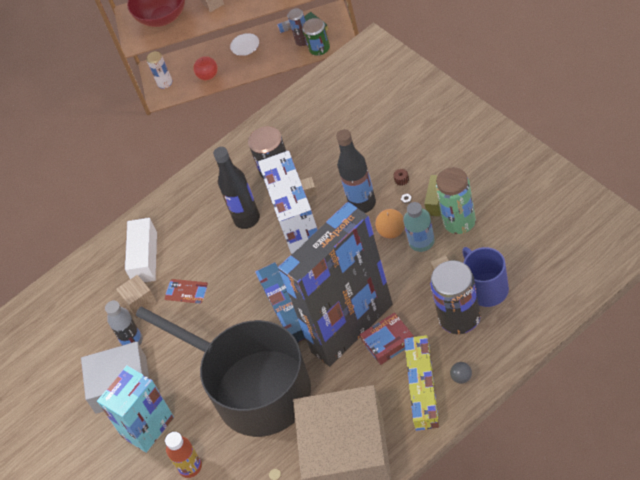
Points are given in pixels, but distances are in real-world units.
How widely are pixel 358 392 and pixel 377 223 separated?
16.90 inches

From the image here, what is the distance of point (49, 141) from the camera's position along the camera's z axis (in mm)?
4515

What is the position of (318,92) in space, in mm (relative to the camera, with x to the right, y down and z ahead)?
(-3, -342, 3117)

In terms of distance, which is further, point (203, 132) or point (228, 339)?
point (203, 132)

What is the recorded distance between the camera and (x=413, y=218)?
8.954 feet

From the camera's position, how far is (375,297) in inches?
105.15

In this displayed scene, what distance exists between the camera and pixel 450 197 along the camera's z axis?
2.704 meters

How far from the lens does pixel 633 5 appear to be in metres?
4.362

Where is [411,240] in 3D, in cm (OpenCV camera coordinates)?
(18.9, 0.1, 278.0)

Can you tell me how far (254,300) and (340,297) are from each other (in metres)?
0.299

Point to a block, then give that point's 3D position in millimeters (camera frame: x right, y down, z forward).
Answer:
(141,249), at (-382, 20, 2877)

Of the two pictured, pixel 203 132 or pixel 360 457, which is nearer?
pixel 360 457

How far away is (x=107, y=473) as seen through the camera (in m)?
2.642

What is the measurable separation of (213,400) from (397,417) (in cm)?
35.5

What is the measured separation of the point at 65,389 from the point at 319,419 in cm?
58.7

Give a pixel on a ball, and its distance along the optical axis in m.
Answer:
(461, 372), 2.574 m

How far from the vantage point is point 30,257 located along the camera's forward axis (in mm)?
4239

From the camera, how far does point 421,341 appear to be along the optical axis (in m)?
2.629

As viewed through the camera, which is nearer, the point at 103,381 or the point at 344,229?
the point at 344,229
